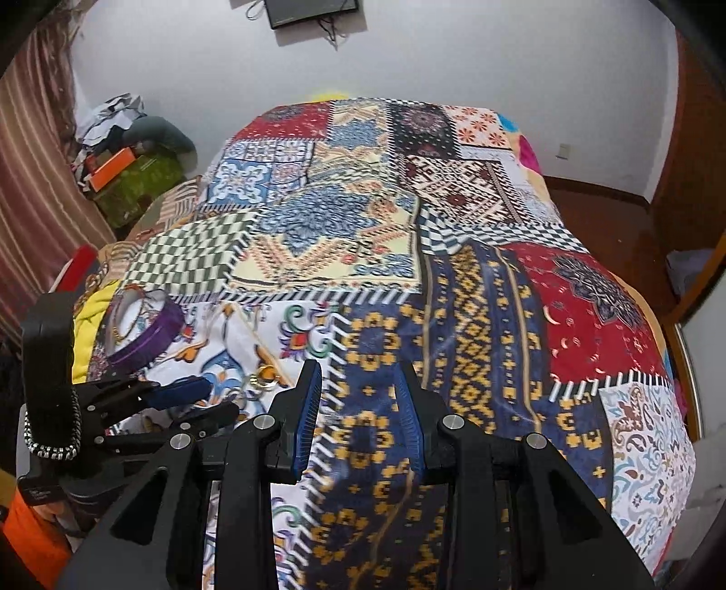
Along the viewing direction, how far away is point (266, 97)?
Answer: Point (266, 97) sits about 109.5cm away.
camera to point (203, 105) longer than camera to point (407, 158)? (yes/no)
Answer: yes
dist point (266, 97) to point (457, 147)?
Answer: I get 113.3cm.
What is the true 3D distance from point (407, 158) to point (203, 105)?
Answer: Close to 135.4cm.
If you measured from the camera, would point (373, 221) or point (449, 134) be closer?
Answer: Point (373, 221) sits closer.
